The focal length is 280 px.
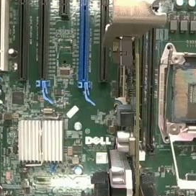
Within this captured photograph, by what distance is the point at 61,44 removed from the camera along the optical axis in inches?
11.39

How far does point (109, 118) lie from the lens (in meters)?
0.293

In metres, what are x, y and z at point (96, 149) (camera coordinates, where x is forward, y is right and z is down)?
(0.294, -0.002, 0.053)

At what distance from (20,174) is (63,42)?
142mm

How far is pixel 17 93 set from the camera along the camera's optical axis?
0.291 meters

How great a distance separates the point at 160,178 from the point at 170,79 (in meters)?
0.104

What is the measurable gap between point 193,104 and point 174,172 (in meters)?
0.073

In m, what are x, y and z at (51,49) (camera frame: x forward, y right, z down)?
(0.290, -0.047, -0.050)

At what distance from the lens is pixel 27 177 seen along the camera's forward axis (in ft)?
0.969

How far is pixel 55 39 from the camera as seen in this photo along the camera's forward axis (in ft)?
0.949

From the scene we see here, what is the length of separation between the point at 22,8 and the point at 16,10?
1.2 cm

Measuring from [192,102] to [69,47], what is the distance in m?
0.139

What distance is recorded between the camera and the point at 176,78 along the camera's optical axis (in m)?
0.289

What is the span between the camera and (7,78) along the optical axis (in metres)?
0.291

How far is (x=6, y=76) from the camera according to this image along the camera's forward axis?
0.290m

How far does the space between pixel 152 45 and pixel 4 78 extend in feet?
0.504

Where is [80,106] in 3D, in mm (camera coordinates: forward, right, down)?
(292, -18, 8)

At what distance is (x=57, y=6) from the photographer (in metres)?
0.288
